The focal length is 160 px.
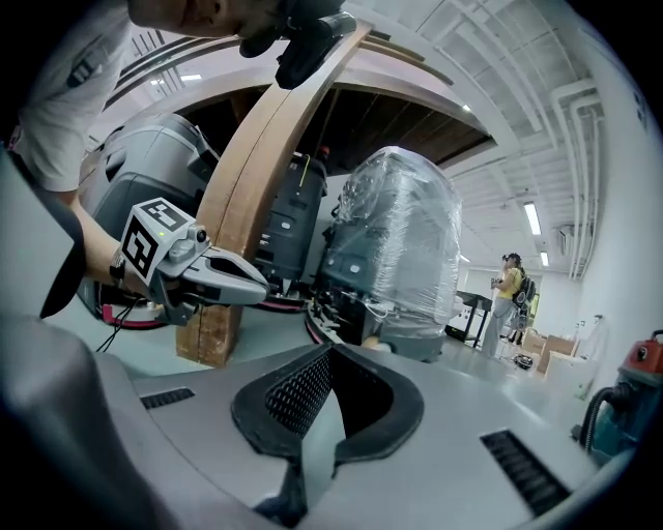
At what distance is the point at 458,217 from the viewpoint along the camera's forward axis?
0.759m

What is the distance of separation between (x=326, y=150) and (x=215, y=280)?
1298 mm

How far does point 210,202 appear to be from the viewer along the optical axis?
0.310 m

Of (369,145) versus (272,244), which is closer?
(272,244)

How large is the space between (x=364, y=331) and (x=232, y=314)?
0.546 m

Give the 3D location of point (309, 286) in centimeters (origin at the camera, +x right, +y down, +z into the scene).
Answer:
(-24.5, 20.4, 161.1)

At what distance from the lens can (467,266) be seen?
17.287ft

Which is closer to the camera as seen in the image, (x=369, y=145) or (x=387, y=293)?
(x=387, y=293)

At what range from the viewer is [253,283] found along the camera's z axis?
184mm

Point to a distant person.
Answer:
(510,281)

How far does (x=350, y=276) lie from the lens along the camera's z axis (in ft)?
2.333

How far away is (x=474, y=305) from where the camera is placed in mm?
1396

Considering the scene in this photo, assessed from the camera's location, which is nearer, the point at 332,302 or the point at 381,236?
the point at 381,236

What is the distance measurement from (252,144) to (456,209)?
101.9cm

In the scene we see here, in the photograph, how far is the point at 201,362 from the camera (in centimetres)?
32.3

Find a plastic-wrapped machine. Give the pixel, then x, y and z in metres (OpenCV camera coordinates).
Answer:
[399, 249], at (0.266, -0.067, 0.596)

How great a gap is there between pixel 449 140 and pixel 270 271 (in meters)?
2.386

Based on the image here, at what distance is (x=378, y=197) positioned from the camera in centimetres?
66.3

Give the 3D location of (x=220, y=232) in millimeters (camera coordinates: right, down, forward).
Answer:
(-270, -82, 324)
